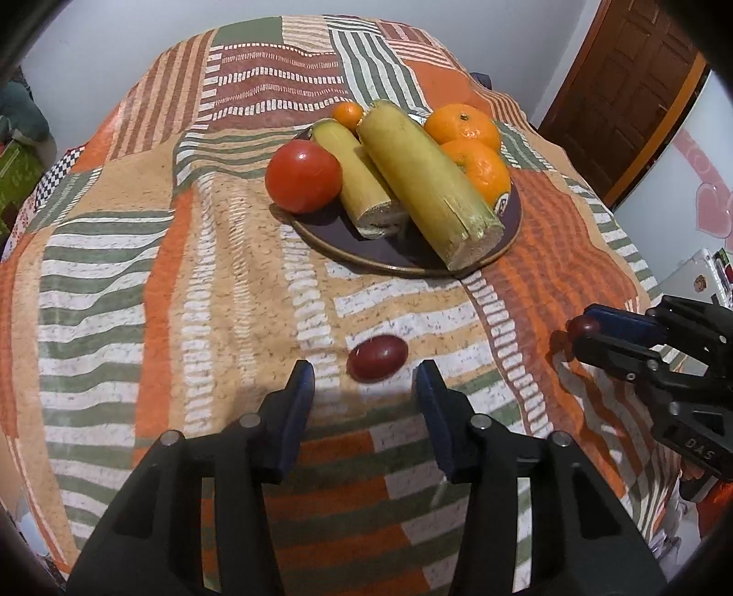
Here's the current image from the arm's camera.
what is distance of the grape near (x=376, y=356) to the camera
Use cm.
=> 12.1
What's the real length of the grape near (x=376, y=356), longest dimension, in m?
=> 0.030
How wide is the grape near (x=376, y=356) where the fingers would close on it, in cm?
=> 2.0
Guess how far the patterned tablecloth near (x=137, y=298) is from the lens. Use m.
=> 0.131
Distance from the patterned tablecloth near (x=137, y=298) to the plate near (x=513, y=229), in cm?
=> 25.4
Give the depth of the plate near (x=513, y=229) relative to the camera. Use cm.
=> 17.7
